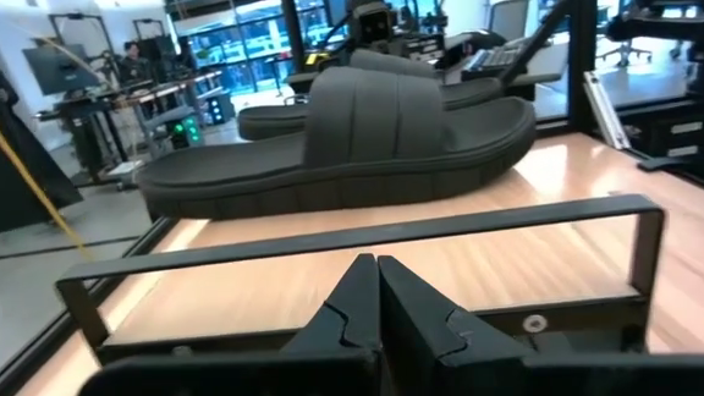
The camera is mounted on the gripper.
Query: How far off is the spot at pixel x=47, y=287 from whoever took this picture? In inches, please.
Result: 93.7
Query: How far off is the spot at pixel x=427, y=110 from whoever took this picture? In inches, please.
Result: 7.6
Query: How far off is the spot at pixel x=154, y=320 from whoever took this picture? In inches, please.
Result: 5.7
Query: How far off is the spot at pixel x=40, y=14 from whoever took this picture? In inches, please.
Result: 148.5
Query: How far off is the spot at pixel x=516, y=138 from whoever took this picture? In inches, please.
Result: 7.8
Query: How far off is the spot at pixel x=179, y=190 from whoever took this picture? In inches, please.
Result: 7.9
